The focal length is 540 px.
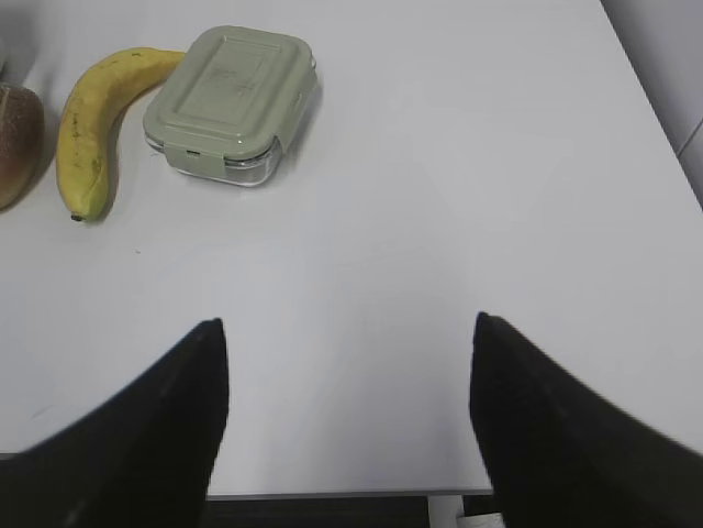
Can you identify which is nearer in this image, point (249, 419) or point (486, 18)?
point (249, 419)

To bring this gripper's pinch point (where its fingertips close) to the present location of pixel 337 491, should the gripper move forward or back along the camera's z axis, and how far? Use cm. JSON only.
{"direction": "forward", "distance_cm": 19.8}

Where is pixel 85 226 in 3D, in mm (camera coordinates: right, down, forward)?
(-208, -14, 419)

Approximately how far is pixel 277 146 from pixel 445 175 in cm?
14.3

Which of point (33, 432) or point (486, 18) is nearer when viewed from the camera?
point (33, 432)

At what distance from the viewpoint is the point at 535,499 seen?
0.09 meters

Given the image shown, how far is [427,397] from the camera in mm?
350

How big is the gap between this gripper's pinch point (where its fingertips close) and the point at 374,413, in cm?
23.8

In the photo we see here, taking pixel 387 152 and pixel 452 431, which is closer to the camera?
pixel 452 431

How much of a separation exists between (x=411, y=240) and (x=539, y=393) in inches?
13.07

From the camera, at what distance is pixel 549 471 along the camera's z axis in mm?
81

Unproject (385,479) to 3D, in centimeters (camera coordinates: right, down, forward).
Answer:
(1.8, 14.0, 32.2)

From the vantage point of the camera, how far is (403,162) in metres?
0.46

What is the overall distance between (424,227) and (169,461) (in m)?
0.35

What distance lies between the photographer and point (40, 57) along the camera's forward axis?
529 mm

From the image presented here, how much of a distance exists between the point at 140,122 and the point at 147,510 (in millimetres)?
461

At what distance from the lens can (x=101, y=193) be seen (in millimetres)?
414

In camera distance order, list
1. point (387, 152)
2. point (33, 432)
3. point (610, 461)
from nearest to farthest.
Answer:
point (610, 461)
point (33, 432)
point (387, 152)

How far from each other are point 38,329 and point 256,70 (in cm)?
24.9

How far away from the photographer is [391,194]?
44.3cm

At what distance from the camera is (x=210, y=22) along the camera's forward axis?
565 millimetres

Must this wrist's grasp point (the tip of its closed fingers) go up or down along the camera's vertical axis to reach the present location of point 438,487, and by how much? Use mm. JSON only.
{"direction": "down", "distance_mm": 118}

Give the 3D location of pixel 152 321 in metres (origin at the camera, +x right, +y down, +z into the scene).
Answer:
(-0.140, 0.054, 0.376)

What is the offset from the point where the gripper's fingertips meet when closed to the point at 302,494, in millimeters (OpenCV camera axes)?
(-29, 121, 197)

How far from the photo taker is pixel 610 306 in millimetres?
388

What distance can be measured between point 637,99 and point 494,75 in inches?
5.26

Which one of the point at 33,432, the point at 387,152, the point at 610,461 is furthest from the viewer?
the point at 387,152
